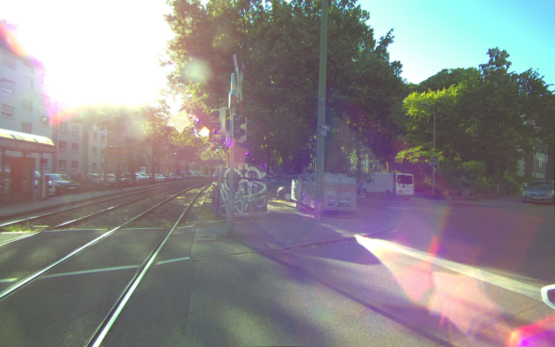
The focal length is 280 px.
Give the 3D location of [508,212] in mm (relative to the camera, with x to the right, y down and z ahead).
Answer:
(9612, 1494, 11974)

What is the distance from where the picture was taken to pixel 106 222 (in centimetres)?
791

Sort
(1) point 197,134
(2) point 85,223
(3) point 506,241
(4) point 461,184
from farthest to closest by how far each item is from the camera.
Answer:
(1) point 197,134 → (4) point 461,184 → (2) point 85,223 → (3) point 506,241

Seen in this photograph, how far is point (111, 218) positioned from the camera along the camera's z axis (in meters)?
9.41

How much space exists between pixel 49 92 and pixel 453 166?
51510 millimetres

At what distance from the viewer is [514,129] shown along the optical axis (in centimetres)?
2916

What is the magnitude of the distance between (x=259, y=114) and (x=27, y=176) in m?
11.2

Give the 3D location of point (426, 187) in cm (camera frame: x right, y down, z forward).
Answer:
(1197, 90, 2320)

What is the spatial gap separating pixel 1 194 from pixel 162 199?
641 cm

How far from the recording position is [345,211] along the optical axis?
35.4 feet

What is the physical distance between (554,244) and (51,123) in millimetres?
52313

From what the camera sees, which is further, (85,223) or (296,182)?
(296,182)

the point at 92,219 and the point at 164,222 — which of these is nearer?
the point at 164,222

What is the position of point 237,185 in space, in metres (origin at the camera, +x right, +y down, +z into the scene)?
(-1.41, 0.32, 9.61)

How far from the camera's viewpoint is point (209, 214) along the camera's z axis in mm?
9266

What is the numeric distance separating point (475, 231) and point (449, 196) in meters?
15.2

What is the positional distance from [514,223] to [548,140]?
26.9 metres

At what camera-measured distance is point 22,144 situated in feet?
38.7

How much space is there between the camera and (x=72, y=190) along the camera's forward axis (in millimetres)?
17696

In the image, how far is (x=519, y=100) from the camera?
25.9 m

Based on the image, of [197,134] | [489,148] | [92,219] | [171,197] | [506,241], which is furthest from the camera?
[197,134]

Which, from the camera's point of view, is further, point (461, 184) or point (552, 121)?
point (552, 121)

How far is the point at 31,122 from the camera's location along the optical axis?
36.7m
